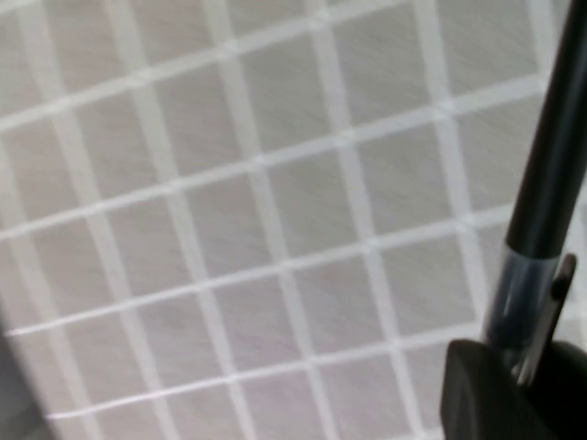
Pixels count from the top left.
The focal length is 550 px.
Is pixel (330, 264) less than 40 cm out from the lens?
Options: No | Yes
Yes
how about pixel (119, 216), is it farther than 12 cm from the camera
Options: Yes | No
Yes
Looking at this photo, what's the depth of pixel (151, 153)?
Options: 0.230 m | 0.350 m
0.230 m
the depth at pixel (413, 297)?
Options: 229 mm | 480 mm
229 mm
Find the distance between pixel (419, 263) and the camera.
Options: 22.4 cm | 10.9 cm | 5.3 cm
22.4 cm
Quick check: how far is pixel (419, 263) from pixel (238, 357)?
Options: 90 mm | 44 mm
90 mm
